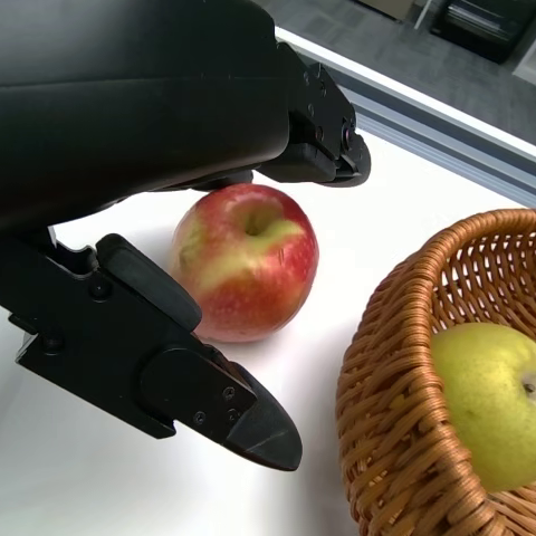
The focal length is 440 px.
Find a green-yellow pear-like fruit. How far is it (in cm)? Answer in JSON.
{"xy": [506, 396], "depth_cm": 15.2}
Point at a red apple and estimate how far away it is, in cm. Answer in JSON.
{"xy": [246, 248], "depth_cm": 16.4}
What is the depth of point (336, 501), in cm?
17.2
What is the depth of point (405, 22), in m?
2.529
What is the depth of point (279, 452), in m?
0.109
